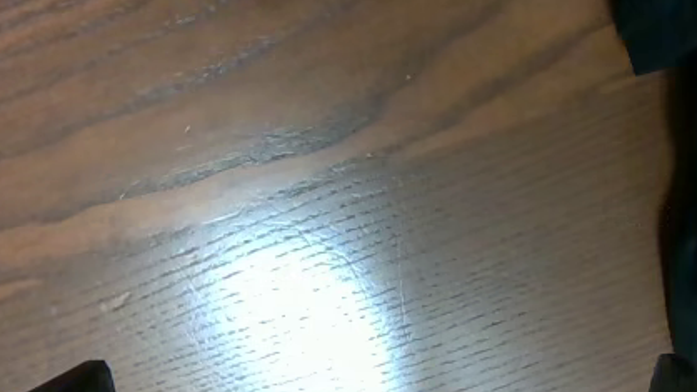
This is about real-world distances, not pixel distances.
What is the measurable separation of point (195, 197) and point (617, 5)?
155 mm

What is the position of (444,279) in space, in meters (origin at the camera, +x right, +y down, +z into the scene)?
(0.038, 0.033, 0.210)

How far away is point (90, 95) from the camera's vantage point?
7.19 inches

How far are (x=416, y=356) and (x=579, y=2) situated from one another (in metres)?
0.15

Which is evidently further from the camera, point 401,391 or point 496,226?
point 401,391

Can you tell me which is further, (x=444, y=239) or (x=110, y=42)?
(x=444, y=239)

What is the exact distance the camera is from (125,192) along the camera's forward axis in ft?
0.64

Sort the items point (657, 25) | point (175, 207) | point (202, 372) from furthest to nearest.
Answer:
point (202, 372), point (175, 207), point (657, 25)

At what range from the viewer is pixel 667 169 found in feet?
0.64

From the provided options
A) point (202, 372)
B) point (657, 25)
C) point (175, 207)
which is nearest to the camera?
point (657, 25)

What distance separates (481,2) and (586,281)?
116mm

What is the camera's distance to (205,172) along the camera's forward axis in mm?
193

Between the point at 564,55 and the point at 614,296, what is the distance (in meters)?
0.10

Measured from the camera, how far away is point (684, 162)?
19.5 cm

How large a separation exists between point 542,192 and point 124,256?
0.514 feet

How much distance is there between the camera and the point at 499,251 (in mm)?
206

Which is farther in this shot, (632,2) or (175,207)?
(175,207)

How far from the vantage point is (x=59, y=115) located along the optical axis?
0.18 m

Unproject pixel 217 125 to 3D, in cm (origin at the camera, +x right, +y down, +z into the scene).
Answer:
(-4.4, -2.4, 18.7)

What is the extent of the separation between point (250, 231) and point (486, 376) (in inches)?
4.60

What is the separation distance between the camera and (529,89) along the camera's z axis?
7.29 inches

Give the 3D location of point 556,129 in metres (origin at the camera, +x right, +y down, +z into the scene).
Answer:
(0.075, -0.024, 0.190)

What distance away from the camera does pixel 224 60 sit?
0.590ft
